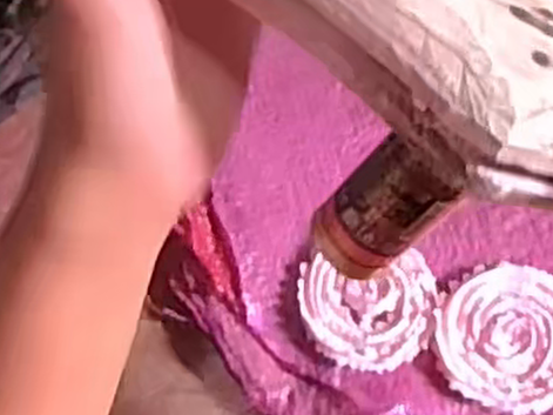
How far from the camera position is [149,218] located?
0.290 m

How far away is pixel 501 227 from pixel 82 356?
0.302 metres

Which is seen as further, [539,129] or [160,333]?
[160,333]

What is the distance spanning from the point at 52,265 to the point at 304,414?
0.253m

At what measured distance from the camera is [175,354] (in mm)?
527

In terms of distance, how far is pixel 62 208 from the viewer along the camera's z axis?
0.905 feet

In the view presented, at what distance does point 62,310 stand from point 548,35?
17.1 centimetres

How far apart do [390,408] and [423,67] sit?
0.942ft

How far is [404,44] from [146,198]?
0.092 meters

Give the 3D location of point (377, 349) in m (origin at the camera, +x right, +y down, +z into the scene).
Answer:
(0.055, 0.077, 0.510)

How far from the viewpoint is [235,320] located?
1.710ft

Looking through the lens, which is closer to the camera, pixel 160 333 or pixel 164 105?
pixel 164 105

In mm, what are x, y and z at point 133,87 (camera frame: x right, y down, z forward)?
(-41, -34, 265)

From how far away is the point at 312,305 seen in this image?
519 mm

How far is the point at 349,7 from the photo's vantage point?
0.827ft

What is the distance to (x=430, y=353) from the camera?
1.660ft

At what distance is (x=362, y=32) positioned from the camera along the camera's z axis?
0.254 meters

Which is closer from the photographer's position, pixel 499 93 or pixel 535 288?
pixel 499 93

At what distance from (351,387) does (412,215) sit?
21.1 centimetres

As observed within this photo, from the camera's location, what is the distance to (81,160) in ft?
0.880

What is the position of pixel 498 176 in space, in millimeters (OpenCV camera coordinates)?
(63, -9, 265)
